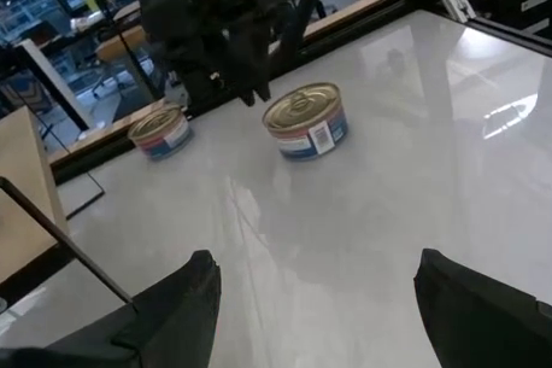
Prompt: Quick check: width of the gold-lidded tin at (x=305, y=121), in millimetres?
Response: 73 mm

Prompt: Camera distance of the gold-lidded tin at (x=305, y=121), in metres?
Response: 0.378 m

